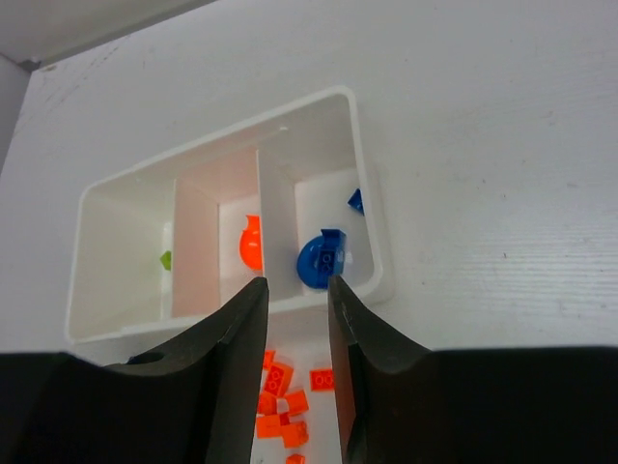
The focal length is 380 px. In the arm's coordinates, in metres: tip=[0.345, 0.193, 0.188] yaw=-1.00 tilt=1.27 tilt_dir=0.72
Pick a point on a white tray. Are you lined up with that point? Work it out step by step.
White tray: at (106, 261)
Spot straight below the gripper: (397, 329)
Error right in the image ≈ -0.248 m
Error up in the image ≈ 0.068 m
Image right, in the arm's axes = (cos(yaw), sin(yaw)) = (cos(-1.00), sin(-1.00)) = (0.540, -0.841)
Image up, in the arm's axes = (-sin(yaw), cos(yaw)) = (0.841, 0.540)
Move = error right × image right + error up × image up = -0.248 × (0.540, -0.841) + 0.068 × (0.841, 0.540) = (-0.077, 0.245) m
New position = tip + move = (0.345, 0.193) + (-0.077, 0.245) = (0.268, 0.438) m
Length of the move = √((-0.077)² + 0.245²) = 0.257 m
Lined up (within 0.02 m)? 0.257 ≥ 0.02, so no
